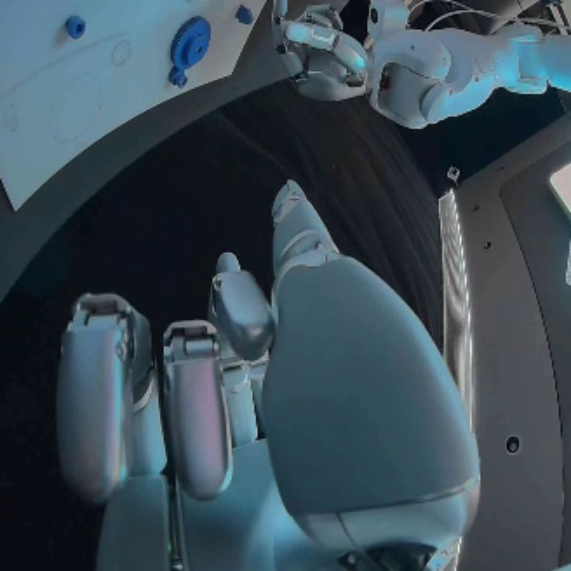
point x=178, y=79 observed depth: 0.25 m.
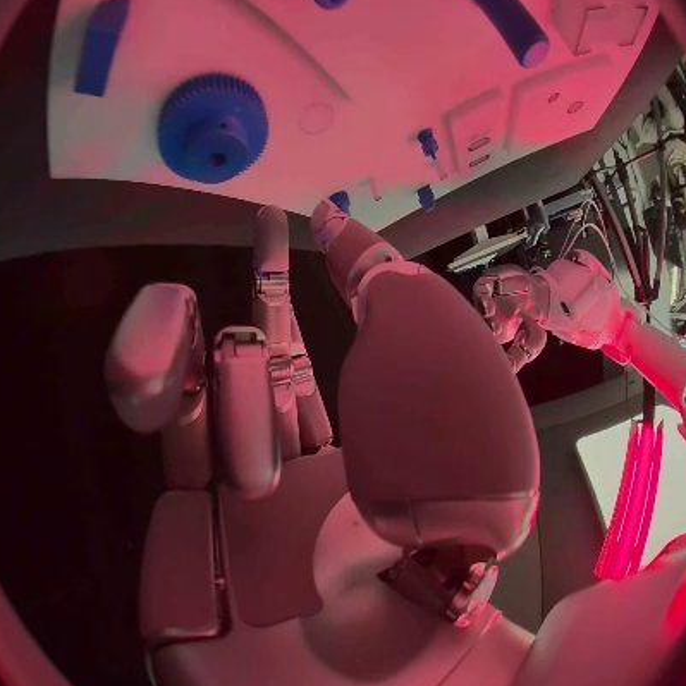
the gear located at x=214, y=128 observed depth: 0.08 m.
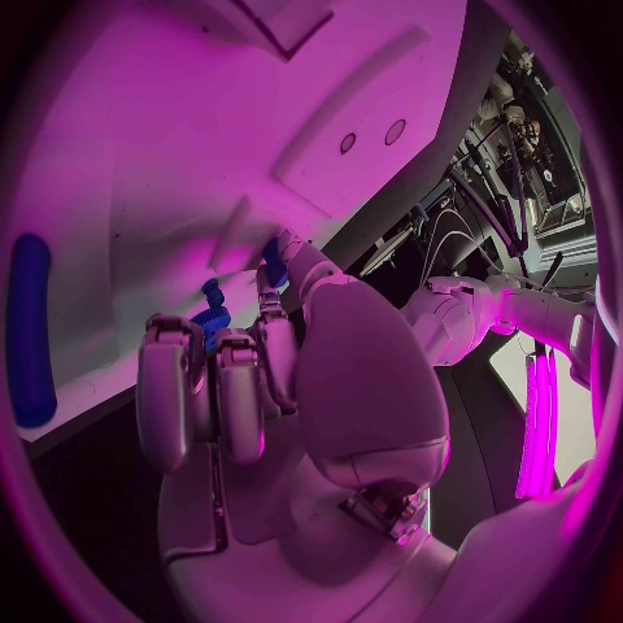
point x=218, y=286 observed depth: 0.14 m.
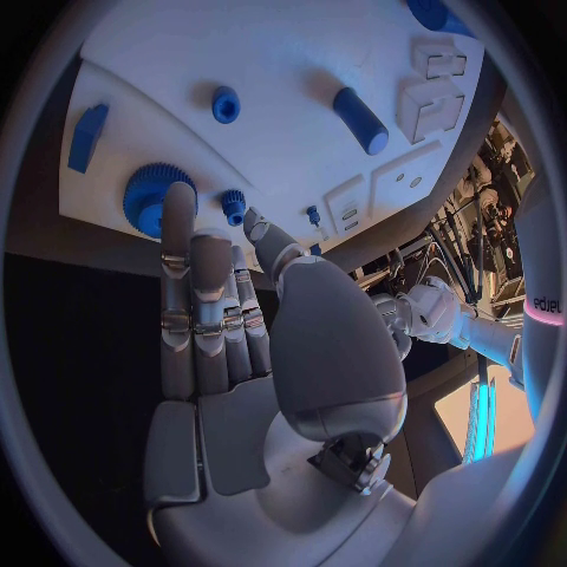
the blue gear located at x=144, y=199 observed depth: 0.08 m.
